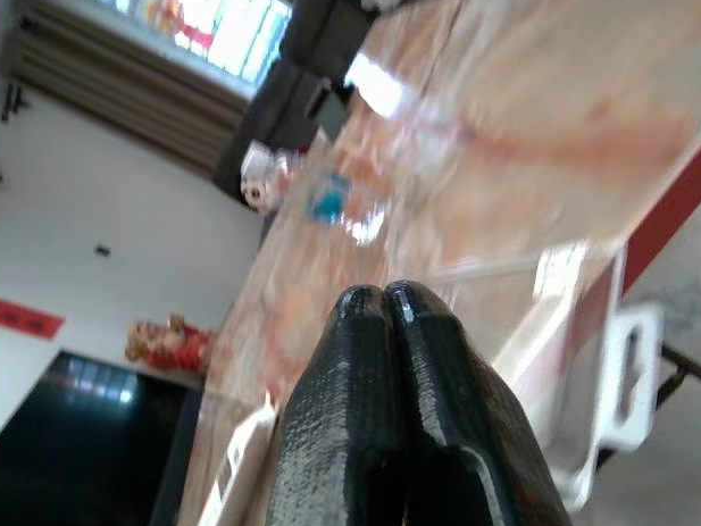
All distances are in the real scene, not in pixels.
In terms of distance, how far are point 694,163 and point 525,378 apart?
4.39 inches

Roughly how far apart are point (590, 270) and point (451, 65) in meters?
0.313

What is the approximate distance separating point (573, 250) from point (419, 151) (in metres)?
0.238

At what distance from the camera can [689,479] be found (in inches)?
31.21

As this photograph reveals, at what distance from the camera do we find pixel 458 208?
1.058 ft

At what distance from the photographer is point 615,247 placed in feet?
0.636

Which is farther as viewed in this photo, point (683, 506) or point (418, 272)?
point (683, 506)

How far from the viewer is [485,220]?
286 millimetres

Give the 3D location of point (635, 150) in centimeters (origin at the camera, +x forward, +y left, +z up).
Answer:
(20.5, -12.7, 5.0)

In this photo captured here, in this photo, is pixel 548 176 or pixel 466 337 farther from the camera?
pixel 548 176

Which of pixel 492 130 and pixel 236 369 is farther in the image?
pixel 236 369

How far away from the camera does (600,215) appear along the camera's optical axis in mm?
208

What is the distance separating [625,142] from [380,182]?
0.296 m

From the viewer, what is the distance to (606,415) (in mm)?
167

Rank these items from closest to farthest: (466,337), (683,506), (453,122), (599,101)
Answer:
(466,337), (599,101), (453,122), (683,506)

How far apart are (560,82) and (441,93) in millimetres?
176

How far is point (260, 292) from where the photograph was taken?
2.860 ft

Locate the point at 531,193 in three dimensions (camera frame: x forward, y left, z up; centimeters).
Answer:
(25.8, -10.1, 3.9)

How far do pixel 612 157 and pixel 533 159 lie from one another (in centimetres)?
5.7

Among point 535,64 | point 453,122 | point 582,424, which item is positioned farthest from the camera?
point 453,122

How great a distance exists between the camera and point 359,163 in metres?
0.597

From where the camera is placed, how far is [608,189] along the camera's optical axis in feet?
0.689

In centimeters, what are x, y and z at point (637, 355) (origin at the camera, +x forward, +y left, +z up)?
(17.3, -10.8, -3.5)
